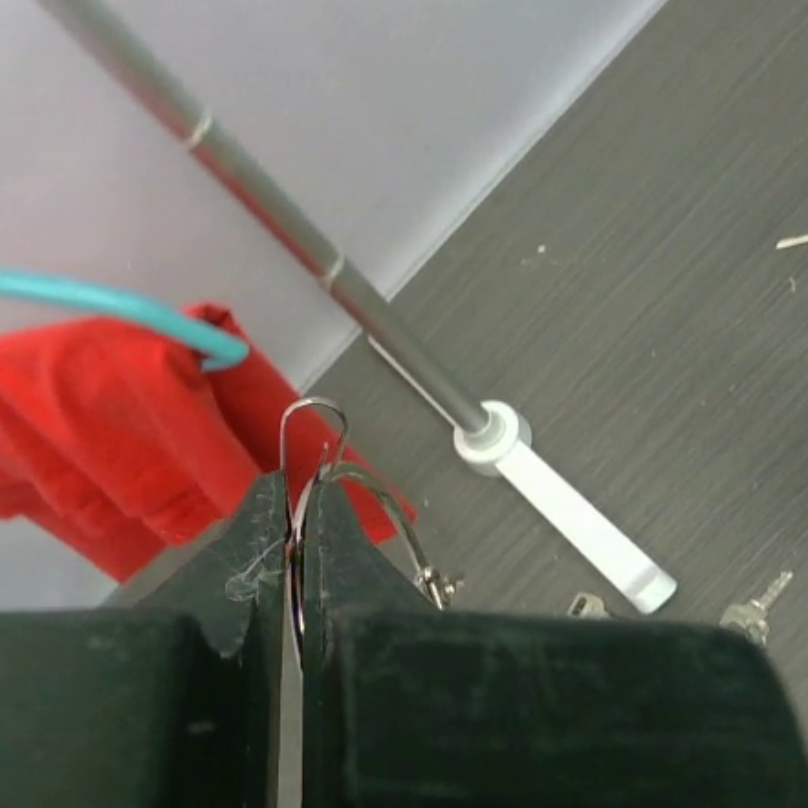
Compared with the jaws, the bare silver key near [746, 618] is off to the right.
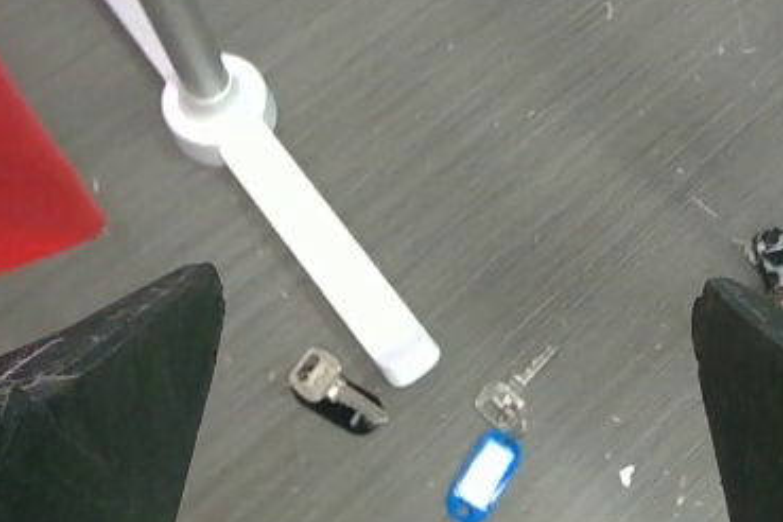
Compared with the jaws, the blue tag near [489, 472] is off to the right.
